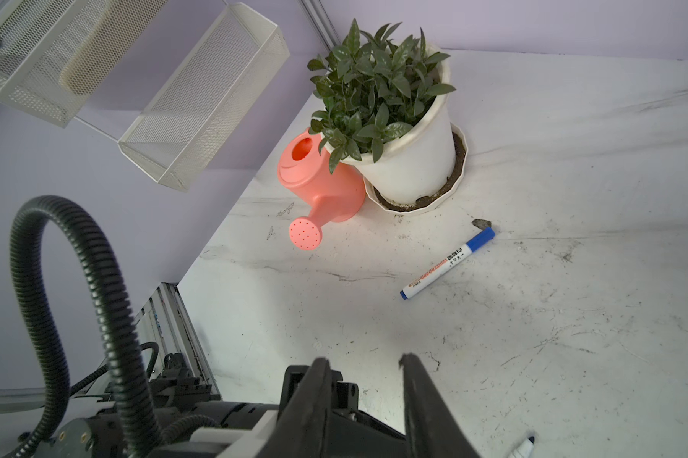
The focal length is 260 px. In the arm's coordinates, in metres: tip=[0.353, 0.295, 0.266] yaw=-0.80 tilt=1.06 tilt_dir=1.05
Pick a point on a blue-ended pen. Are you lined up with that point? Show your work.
Blue-ended pen: pixel (485, 236)
Where the gripper would land, going straight down: (462, 381)
Offset right in the image ≈ 0.057 m
Offset up in the image ≈ 0.144 m
Image right, in the arm's axes = (cos(yaw), sin(yaw)) = (cos(-0.80), sin(-0.80)) = (0.697, -0.717)
Image up, in the arm's axes = (-sin(yaw), cos(yaw)) = (0.717, 0.697)
Move = offset right × image right + offset up × image up = 0.057 × (0.697, -0.717) + 0.144 × (0.717, 0.697) = (0.143, 0.059) m
Target = tip + move = (0.353, 0.295) + (0.143, 0.059) = (0.496, 0.354) m
Distance to move = √(0.143² + 0.059²) = 0.155 m
Lined up (within 0.02 m)? 0.155 ≥ 0.02, so no
